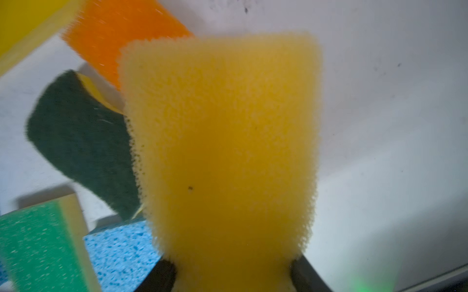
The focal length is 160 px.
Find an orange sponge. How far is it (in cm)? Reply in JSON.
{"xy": [111, 22], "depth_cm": 12.2}
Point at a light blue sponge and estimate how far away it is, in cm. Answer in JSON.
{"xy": [124, 257], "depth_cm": 14.8}
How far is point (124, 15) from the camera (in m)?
0.121
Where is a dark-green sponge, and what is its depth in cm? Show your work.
Location: (77, 133)
Edge pixels: (67, 176), (122, 115)
Span in pixels = √((122 − 67)² + (176 − 115)²) = 82 px
Real span ≈ 6.8 cm
Depth = focal length × real span / span in pixels = 160 × 6.8 / 82 = 13.3 cm
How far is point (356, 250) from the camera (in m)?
0.147
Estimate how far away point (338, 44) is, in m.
0.131
